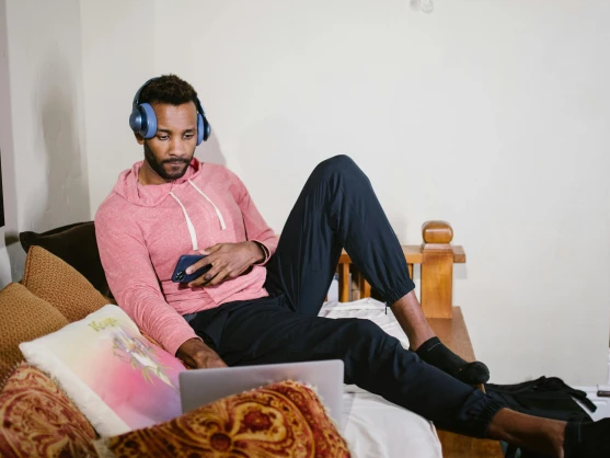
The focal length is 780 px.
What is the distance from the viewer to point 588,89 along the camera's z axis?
255 cm

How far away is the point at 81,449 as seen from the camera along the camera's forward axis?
1.36 m

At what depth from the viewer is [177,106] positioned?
2034 millimetres

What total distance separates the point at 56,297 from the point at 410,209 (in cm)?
131

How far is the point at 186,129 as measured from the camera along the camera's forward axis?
6.72ft

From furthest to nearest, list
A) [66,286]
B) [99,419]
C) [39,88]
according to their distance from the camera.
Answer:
[39,88] → [66,286] → [99,419]

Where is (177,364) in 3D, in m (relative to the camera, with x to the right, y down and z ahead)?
(-0.28, 0.30, 1.76)

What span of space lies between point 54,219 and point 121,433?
120 cm

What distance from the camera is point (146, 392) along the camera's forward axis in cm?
155

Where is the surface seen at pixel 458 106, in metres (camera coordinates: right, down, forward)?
(0.51, -0.41, 2.60)

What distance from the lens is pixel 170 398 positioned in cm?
160

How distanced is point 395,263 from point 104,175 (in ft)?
3.92

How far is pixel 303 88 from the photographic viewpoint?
263cm

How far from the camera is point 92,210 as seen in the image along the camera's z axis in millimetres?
2758

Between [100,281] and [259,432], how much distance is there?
36.7 inches

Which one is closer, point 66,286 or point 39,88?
point 66,286

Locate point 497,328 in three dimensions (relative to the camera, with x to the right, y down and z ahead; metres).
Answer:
(0.68, 0.35, 2.75)

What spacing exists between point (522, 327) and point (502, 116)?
0.74 meters

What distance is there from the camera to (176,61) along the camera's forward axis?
2.63 meters

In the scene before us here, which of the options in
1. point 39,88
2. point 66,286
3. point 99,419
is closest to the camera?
point 99,419

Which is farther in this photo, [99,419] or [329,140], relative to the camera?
[329,140]

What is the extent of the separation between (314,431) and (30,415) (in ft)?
1.57

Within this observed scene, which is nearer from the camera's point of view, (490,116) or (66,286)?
(66,286)
